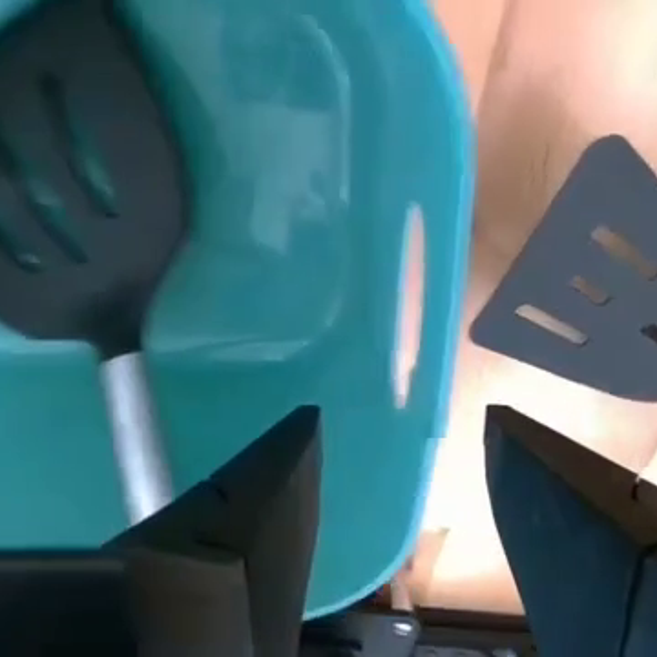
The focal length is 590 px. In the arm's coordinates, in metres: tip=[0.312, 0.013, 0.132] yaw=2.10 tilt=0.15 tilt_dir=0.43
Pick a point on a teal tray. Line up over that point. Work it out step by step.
Teal tray: at (309, 218)
Going straight down, the gripper lands at: (384, 223)
Error right in the picture: about -0.029 m
Error up in the picture: about -0.003 m
Picture right, in the arm's axes = (cos(yaw), sin(yaw)) = (cos(2.10), sin(2.10)) = (-0.505, 0.863)
Picture up, in the arm's axes = (-sin(yaw), cos(yaw)) = (-0.863, -0.505)
Move = error right * picture right + error up * picture up = -0.029 * (-0.505, 0.863) + (-0.003) * (-0.863, -0.505) = (0.017, -0.024) m
Target = tip + move = (0.312, 0.013) + (0.017, -0.024) = (0.329, -0.011) m
Length of the move = sqrt(0.017^2 + (-0.024)^2) = 0.029 m
Lined up to begin with (within 0.02 m)? 0.029 >= 0.02, so no
